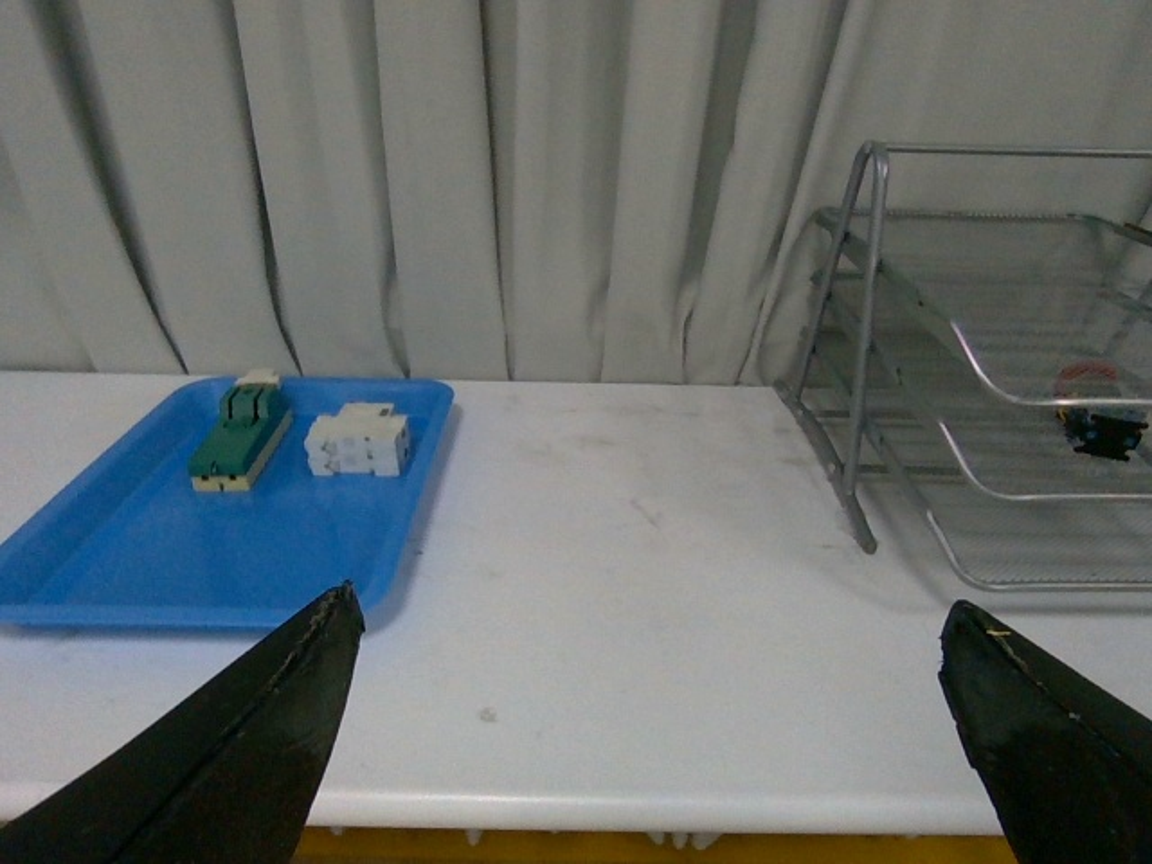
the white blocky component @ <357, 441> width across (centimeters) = 8
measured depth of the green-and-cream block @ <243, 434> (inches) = 23
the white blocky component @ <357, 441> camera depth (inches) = 23
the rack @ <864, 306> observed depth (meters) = 0.52
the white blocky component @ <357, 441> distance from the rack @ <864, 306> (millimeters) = 405
